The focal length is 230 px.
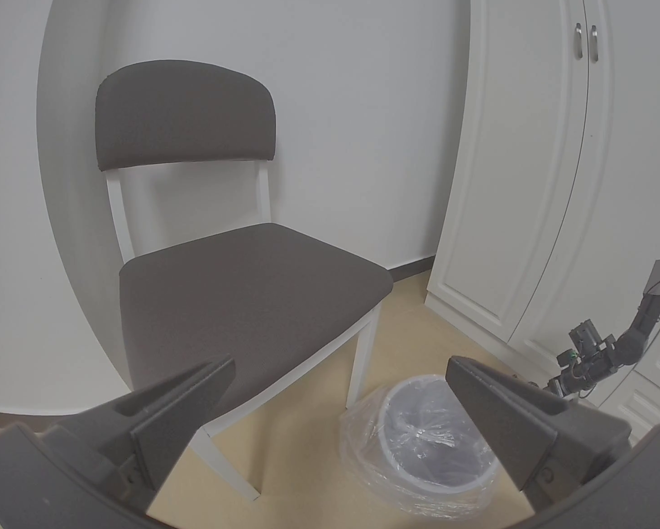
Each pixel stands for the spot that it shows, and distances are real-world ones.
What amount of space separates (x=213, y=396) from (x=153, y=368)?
178 millimetres

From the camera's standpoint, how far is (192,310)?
0.27 meters

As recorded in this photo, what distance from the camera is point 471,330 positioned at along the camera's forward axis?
82.5cm

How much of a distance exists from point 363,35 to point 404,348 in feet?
3.56

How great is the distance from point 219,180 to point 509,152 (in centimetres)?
85.6

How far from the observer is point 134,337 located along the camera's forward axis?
0.22 metres

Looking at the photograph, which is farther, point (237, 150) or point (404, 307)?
point (404, 307)

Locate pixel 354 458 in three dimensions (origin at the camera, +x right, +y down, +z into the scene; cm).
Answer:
(3.6, 31.3, 31.8)

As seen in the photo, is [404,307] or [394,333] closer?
[394,333]

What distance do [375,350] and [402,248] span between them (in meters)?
0.53

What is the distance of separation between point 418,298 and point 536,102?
91.4 centimetres

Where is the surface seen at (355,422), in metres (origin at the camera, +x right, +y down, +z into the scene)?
(0.042, 0.277, 0.369)

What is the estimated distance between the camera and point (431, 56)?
2.262 ft

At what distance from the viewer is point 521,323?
0.63 metres

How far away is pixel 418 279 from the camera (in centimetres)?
123.2

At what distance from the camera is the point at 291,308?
0.30m

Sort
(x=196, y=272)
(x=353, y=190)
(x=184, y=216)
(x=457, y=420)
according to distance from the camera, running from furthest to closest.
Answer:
(x=353, y=190) → (x=184, y=216) → (x=457, y=420) → (x=196, y=272)

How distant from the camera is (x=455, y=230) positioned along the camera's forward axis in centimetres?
80.1

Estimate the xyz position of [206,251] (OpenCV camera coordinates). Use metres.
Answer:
(-0.232, -0.022, 0.413)

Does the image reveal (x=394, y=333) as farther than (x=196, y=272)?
Yes

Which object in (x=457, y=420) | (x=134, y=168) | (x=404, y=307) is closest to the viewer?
(x=457, y=420)

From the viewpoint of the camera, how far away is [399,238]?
1.07m

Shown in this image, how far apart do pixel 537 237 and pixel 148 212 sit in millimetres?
1090
